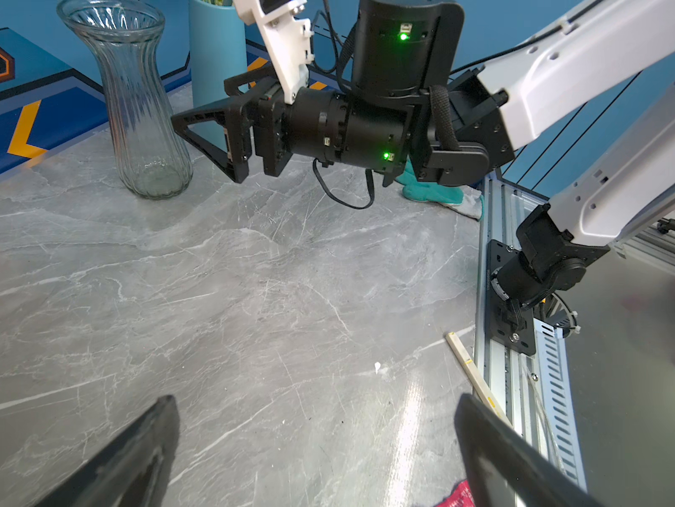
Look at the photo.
Q: How far does pixel (x=238, y=319) lie from the point of view of this shot (centimeters)?
A: 34.9 centimeters.
Q: Estimate how far from the lens pixel (x=414, y=343) is. Report lengths in centimeters.
A: 39.5 centimeters.
Q: What distance is pixel (x=274, y=323) from the camera at (centimeters)?
A: 35.7 centimeters.
